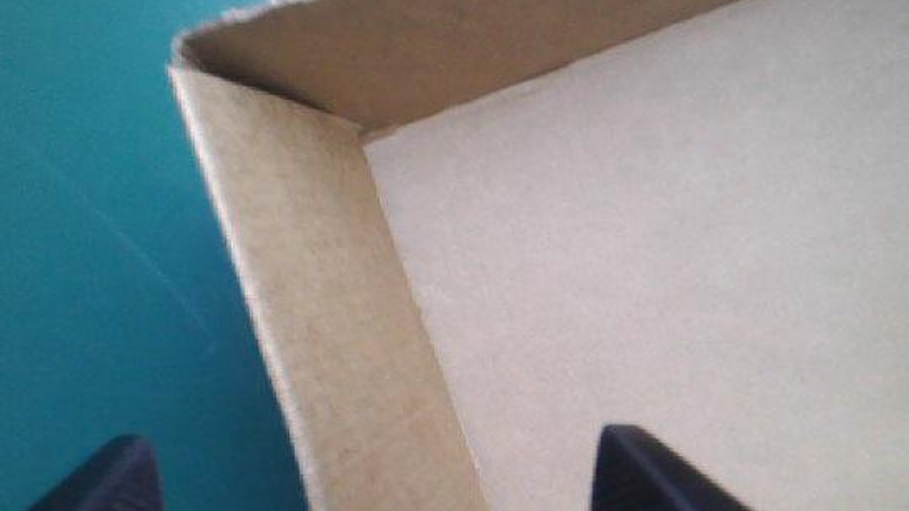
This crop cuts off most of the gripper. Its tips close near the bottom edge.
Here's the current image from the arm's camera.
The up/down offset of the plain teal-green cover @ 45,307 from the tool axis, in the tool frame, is 42 mm down.
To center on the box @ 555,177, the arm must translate right.
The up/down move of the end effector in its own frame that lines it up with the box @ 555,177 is 6 mm up.
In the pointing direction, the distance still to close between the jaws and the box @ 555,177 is 160 mm.
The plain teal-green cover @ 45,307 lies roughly 207 mm from the fingertips.
